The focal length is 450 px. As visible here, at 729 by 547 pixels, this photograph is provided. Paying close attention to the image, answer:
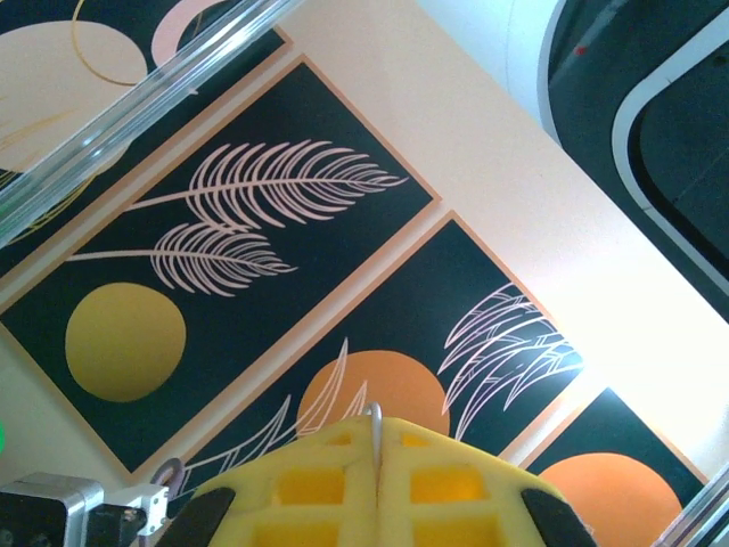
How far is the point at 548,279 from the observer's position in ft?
2.272

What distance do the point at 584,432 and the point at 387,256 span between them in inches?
15.61

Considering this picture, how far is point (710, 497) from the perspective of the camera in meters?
0.652

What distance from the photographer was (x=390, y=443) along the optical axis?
79mm

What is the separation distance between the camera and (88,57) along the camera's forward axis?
57.4 centimetres

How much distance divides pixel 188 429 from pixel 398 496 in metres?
0.681

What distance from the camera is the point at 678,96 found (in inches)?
75.74

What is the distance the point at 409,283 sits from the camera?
689 mm

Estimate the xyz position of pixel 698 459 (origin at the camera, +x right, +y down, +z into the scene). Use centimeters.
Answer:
(50.6, 27.6, 67.1)

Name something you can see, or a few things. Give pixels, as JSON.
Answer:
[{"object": "white cable", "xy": [375, 418]}]

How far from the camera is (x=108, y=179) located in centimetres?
69.2

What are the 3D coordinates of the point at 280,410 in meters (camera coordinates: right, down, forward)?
(-0.121, 0.200, 0.666)

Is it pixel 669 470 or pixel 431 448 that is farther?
pixel 669 470

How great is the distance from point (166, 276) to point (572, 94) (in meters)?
2.190

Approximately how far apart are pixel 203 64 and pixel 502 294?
1.913 feet

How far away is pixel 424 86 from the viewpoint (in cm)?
72.1

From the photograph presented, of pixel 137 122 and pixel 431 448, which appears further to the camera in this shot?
pixel 137 122

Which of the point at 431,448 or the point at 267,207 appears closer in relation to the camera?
the point at 431,448
